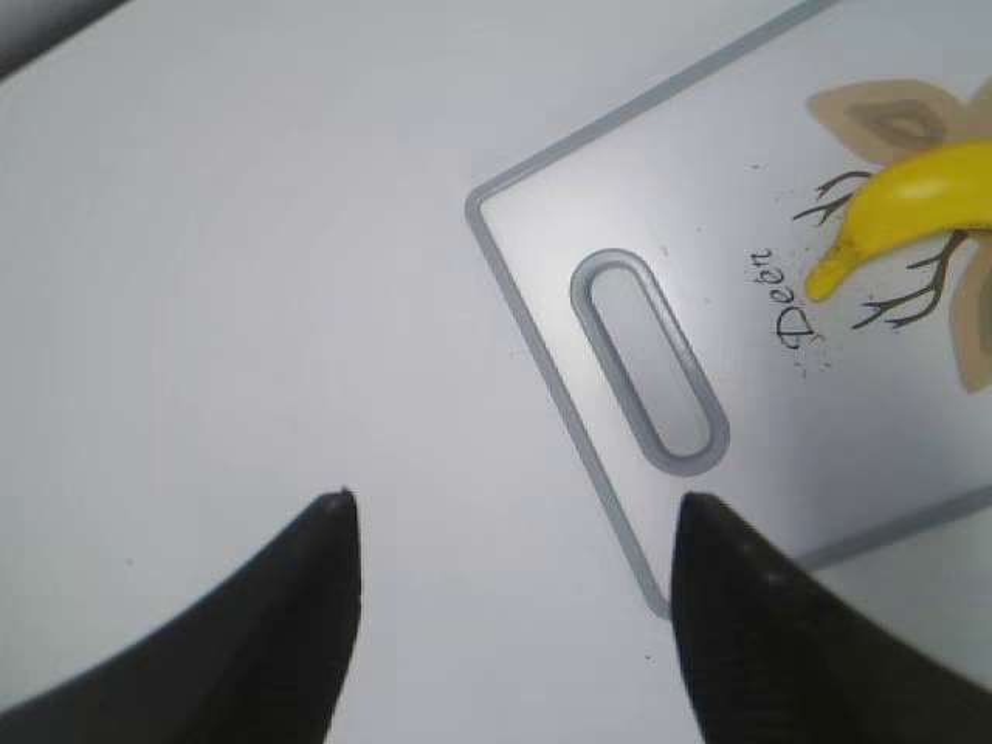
Determine the left-right offset of the banana from the fingertips.

Right by 161 mm

Would moving the gripper 400 mm in its pointing direction leave it still before the banana? Write 1 for yes and 0 for no.

0

Which direction, up or down in its own view, must the hand go to point right at the banana?

Up

